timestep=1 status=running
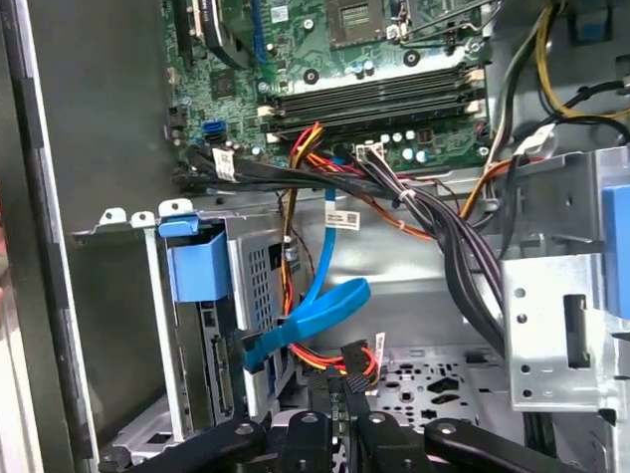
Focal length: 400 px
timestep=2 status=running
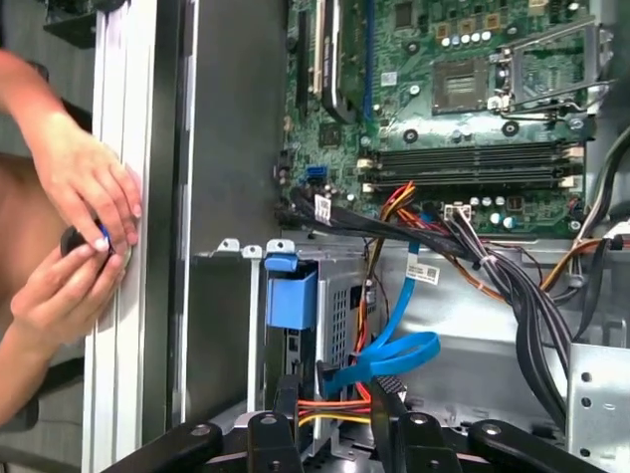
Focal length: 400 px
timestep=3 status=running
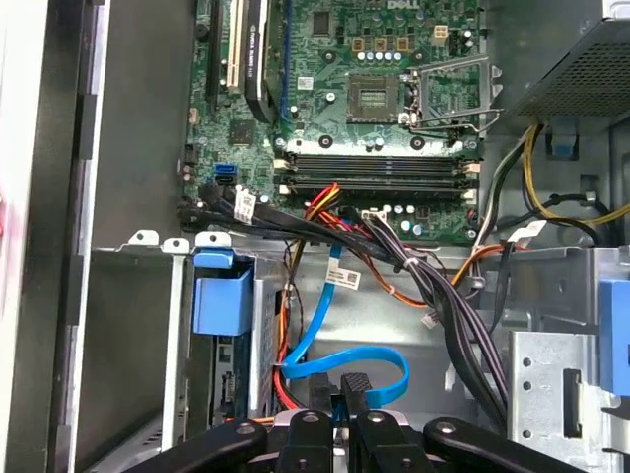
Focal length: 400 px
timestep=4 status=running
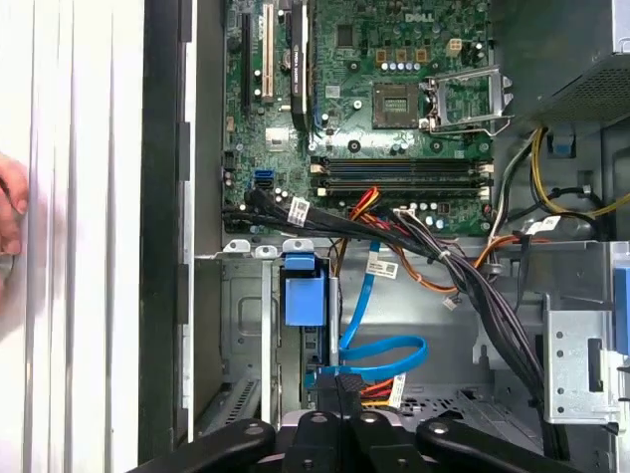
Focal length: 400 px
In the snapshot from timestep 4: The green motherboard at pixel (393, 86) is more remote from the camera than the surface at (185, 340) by 15.6 cm.
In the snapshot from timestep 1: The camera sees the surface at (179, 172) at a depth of 31.7 cm.
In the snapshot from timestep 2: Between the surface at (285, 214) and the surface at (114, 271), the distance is 24.8 cm.
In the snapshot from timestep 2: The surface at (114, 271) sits 44.8 cm from the camera.
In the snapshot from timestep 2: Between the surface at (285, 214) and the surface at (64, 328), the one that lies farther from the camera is the surface at (64, 328).
